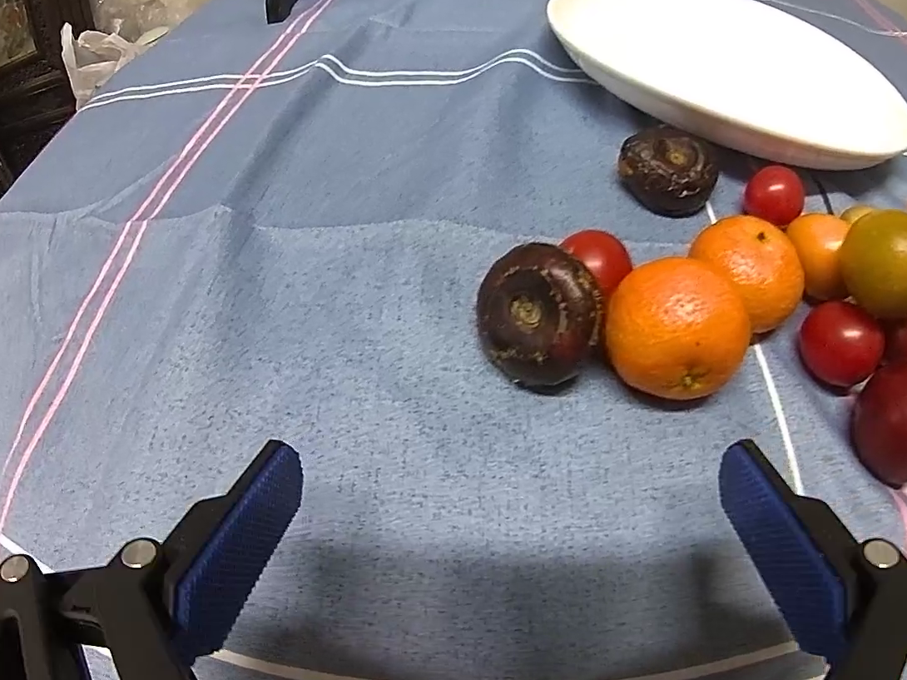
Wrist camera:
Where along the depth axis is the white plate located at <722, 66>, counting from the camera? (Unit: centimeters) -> About 31.0 cm.
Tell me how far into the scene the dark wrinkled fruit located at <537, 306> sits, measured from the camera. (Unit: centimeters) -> 14.8 cm.
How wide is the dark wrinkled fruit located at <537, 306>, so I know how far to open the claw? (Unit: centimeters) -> Maybe 4.0 cm.
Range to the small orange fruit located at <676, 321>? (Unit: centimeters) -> The small orange fruit located at <676, 321> sits about 13.3 cm away.
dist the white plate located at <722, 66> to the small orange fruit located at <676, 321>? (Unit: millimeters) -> Close to 269 mm.
